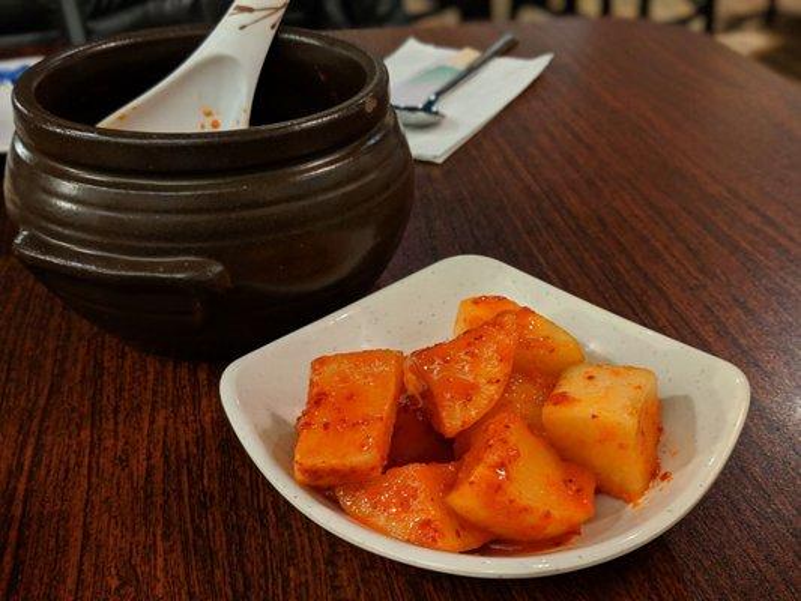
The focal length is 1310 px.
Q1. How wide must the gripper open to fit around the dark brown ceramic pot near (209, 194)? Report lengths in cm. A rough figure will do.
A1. About 14 cm across.

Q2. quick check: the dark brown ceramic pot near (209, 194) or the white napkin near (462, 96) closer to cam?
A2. The dark brown ceramic pot sits closer.

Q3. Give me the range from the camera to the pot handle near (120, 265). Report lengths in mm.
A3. Estimated at 442 mm.

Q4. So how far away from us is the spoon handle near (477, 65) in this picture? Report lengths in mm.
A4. About 734 mm.

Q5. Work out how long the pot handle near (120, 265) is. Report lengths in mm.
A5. around 74 mm

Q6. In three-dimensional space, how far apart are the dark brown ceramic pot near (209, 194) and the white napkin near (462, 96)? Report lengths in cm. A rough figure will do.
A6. Roughly 29 cm.

